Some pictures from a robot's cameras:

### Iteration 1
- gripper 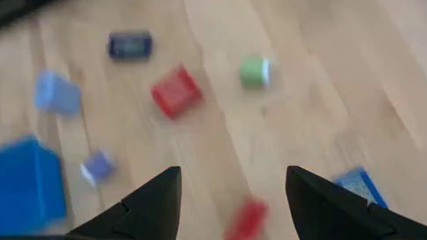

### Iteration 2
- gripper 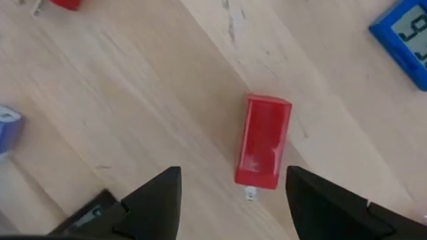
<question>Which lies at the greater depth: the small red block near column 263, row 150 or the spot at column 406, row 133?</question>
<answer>the spot at column 406, row 133</answer>
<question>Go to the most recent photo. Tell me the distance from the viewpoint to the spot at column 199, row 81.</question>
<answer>about 8.5 in</answer>
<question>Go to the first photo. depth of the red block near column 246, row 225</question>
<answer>about 11.6 in</answer>
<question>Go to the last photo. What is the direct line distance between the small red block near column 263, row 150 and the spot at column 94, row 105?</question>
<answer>about 5.4 in</answer>
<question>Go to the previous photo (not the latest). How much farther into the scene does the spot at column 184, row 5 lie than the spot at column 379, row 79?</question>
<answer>about 3.3 in</answer>
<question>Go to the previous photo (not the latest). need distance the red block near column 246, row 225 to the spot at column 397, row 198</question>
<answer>about 6.6 in</answer>
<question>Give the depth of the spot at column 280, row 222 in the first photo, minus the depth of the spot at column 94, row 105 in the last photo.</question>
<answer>4.0 in</answer>
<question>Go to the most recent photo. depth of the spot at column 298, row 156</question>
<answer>about 8.8 in</answer>
